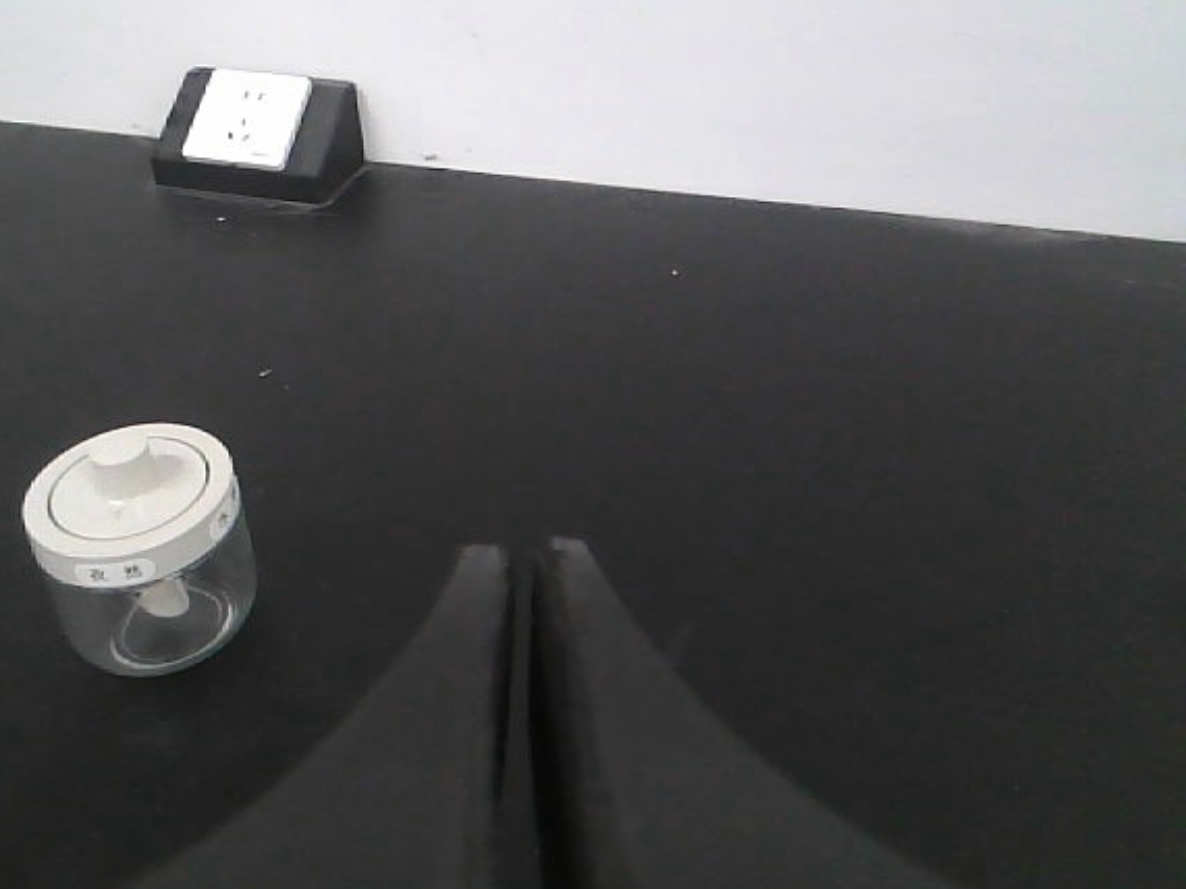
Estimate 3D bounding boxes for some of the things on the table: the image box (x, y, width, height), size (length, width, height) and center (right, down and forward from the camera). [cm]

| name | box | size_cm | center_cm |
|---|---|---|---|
| clear jar with white lid | [23, 424, 232, 253] | [7.7, 7.0, 10.3] | [-18.7, 4.4, 42.5] |

